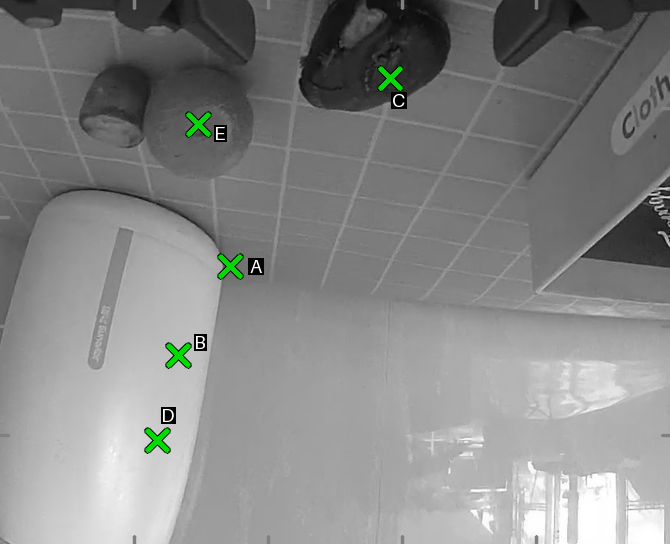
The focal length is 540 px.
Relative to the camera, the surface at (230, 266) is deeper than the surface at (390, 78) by 21.4cm.
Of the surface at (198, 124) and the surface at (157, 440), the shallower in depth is the surface at (198, 124).
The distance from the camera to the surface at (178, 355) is 28.5cm.
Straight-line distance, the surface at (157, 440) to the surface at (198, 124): 17.0cm.
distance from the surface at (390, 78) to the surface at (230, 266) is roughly 23.8cm
